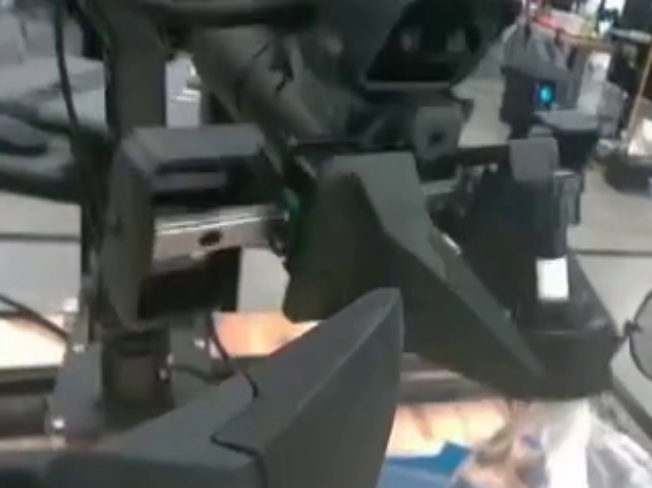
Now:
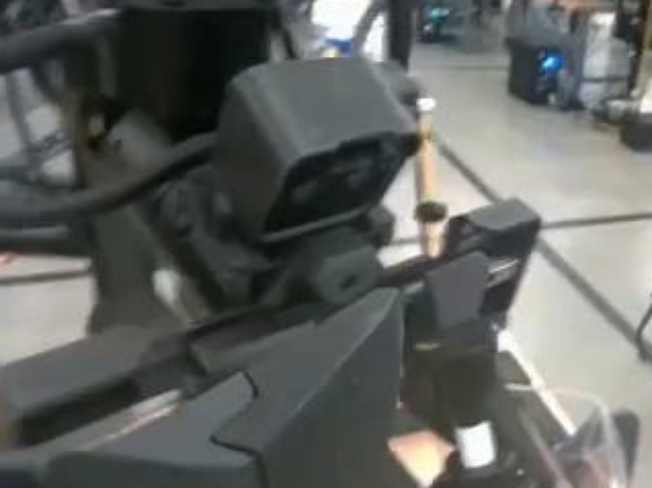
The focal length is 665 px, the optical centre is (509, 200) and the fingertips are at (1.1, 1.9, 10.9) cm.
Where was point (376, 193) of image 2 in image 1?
[462, 72]
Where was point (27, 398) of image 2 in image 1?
[168, 151]
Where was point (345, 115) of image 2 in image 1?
out of view
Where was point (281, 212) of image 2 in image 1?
[389, 55]
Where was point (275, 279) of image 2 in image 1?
[369, 125]
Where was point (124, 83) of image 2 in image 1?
out of view
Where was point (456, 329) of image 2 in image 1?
[530, 182]
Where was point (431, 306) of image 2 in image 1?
[506, 168]
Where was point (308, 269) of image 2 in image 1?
[404, 115]
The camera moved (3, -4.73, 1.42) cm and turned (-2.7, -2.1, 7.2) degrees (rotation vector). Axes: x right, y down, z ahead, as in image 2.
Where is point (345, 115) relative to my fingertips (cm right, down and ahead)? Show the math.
Match in image 1: out of view, so can't triangulate
Depth by eye ≈ 18.3 cm
Right of the camera = (x - centre x) · depth / focal length = (345 - 509) · 18.3 / 665 = -4.5 cm
Down from the camera = (y - centre y) · depth / focal length = (115 - 200) · 18.3 / 665 = -2.3 cm
Offset = (right, down, depth) - fingertips = (-4.5, -2.3, 18.3) - (1.1, 1.9, 10.9) = (-5.6, -4.2, 7.4) cm
If I closed now, would that point be between the fingertips? no
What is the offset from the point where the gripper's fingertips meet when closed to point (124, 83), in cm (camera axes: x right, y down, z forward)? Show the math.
Match in image 1: out of view, so can't triangulate
Depth by eye ≈ 22.5 cm
Right of the camera ≈ -13.2 cm
Down from the camera ≈ -4.0 cm
Offset = (right, down, depth) - fingertips = (-13.2, -4.0, 22.5) - (1.1, 1.9, 10.9) = (-14.3, -5.9, 11.6) cm
If I closed now, would that point be between the fingertips? no
